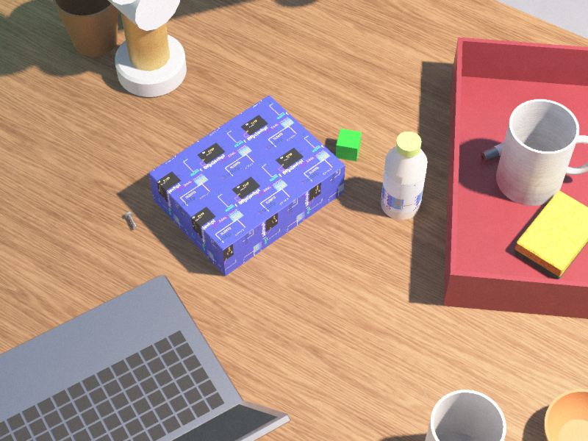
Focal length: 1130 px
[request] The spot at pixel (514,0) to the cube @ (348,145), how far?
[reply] 1.55 metres
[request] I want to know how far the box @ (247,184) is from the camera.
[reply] 1.42 metres
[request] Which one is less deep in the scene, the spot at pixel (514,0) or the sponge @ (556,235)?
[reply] The sponge @ (556,235)
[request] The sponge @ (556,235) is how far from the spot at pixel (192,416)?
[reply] 0.51 metres
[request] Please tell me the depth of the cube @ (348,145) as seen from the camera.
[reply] 1.50 metres
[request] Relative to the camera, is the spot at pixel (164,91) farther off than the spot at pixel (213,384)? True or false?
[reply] True
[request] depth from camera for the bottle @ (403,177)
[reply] 1.39 metres
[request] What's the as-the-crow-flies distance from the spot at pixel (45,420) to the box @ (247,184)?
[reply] 0.38 metres
